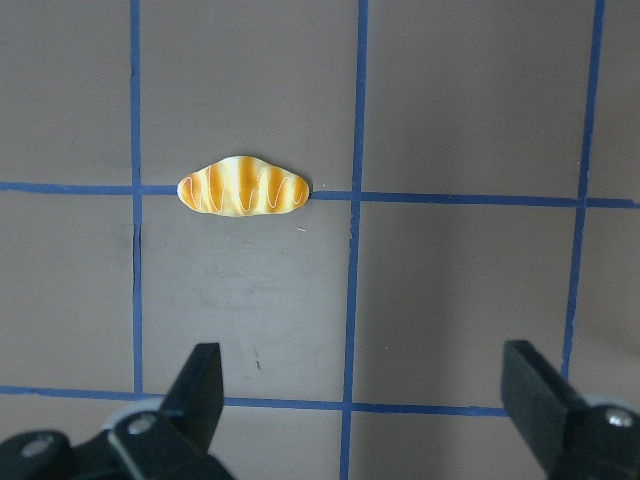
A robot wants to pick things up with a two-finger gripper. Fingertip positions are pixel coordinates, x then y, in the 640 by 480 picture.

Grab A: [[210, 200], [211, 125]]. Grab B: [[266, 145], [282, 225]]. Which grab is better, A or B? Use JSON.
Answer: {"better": "B", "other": "finger_hits_object"}

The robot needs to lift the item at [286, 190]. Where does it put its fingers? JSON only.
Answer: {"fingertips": [[245, 146], [247, 224]]}

